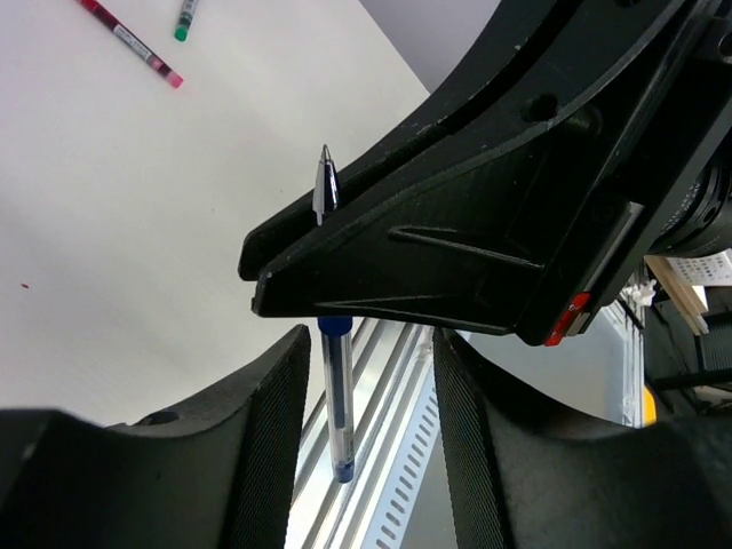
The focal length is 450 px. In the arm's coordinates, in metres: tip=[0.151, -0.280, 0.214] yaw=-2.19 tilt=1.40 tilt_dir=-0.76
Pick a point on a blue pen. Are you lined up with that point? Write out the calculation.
Blue pen: pixel (336, 328)
Where the gripper would land if lowered vertically: (367, 332)
Error right in the image ≈ -0.015 m
Error up in the image ≈ -0.003 m
Image right, in the arm's axes = (cos(yaw), sin(yaw)) = (cos(-2.19), sin(-2.19)) = (-0.580, -0.814)
Image up, in the arm's axes = (-sin(yaw), cos(yaw)) = (0.814, -0.580)
Move = error right * image right + error up * image up = -0.015 * (-0.580, -0.814) + (-0.003) * (0.814, -0.580) = (0.006, 0.014) m
New position = tip + move = (0.151, -0.280) + (0.006, 0.014) = (0.157, -0.266) m
Length of the move = sqrt(0.006^2 + 0.014^2) = 0.015 m
Lined up (within 0.02 m)? 0.015 < 0.02, so yes
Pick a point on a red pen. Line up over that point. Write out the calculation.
Red pen: pixel (156, 60)
Where the gripper would land if lowered vertically: (367, 332)
Error right in the image ≈ -0.071 m
Error up in the image ≈ 0.271 m
Image right, in the arm's axes = (cos(yaw), sin(yaw)) = (cos(-2.19), sin(-2.19)) = (-0.580, -0.814)
Image up, in the arm's axes = (-sin(yaw), cos(yaw)) = (0.814, -0.580)
Move = error right * image right + error up * image up = -0.071 * (-0.580, -0.814) + 0.271 * (0.814, -0.580) = (0.262, -0.099) m
New position = tip + move = (0.151, -0.280) + (0.262, -0.099) = (0.413, -0.379) m
Length of the move = sqrt(0.262^2 + (-0.099)^2) = 0.280 m
Lined up before moving (within 0.02 m)? 0.280 >= 0.02, so no
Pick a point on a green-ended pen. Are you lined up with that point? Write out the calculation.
Green-ended pen: pixel (184, 31)
Where the gripper would land if lowered vertically: (367, 332)
Error right in the image ≈ -0.058 m
Error up in the image ≈ 0.319 m
Image right, in the arm's axes = (cos(yaw), sin(yaw)) = (cos(-2.19), sin(-2.19)) = (-0.580, -0.814)
Image up, in the arm's axes = (-sin(yaw), cos(yaw)) = (0.814, -0.580)
Move = error right * image right + error up * image up = -0.058 * (-0.580, -0.814) + 0.319 * (0.814, -0.580) = (0.293, -0.138) m
New position = tip + move = (0.151, -0.280) + (0.293, -0.138) = (0.444, -0.418) m
Length of the move = sqrt(0.293^2 + (-0.138)^2) = 0.324 m
Lined up (within 0.02 m)? 0.324 >= 0.02, so no
